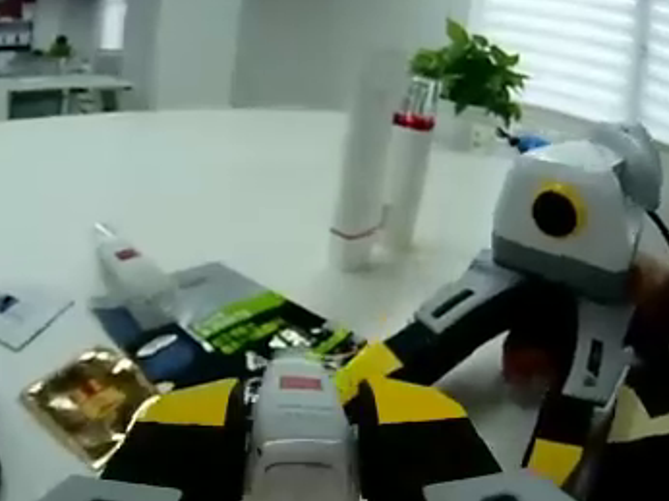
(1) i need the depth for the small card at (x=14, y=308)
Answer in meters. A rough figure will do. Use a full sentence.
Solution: The distance from the camera to the small card at (x=14, y=308) is 0.21 meters.
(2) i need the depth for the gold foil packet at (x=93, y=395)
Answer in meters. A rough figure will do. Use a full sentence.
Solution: The distance from the camera to the gold foil packet at (x=93, y=395) is 0.17 meters.
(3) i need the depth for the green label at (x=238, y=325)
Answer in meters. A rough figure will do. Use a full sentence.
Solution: The distance from the camera to the green label at (x=238, y=325) is 0.25 meters.
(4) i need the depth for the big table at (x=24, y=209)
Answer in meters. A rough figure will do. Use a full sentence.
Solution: The distance from the camera to the big table at (x=24, y=209) is 0.34 meters.
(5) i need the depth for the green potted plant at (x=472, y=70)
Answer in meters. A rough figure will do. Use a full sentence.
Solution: The distance from the camera to the green potted plant at (x=472, y=70) is 1.01 meters.
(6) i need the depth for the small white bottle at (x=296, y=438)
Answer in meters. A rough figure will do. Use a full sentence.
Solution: The distance from the camera to the small white bottle at (x=296, y=438) is 0.09 meters.
